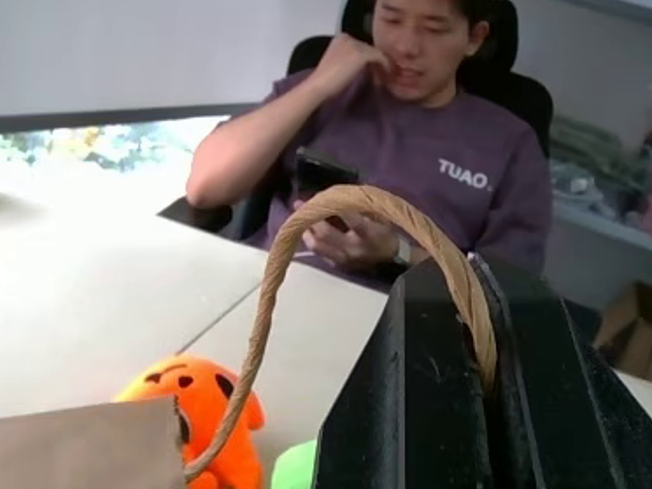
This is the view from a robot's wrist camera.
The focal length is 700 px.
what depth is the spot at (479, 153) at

102.4 centimetres

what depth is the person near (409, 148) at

103.3 centimetres

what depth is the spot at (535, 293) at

7.7 centimetres

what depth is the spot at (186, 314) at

54.9 centimetres

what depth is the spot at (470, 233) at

103.1 centimetres

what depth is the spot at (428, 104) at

105.1 centimetres

